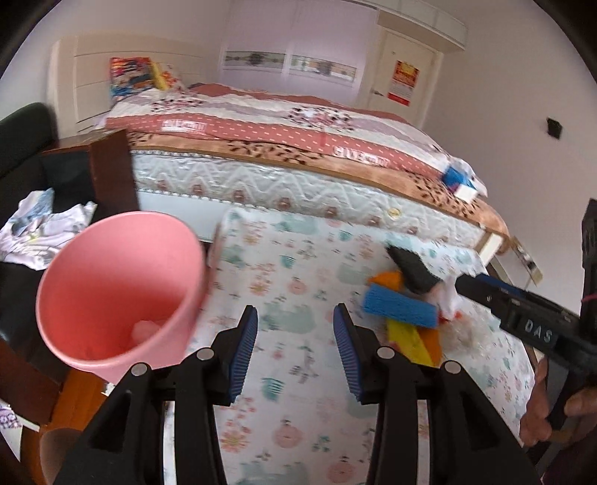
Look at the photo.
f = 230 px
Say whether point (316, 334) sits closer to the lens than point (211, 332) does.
No
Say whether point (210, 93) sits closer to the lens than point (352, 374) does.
No
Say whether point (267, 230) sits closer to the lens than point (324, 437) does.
No
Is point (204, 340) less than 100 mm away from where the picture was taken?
No
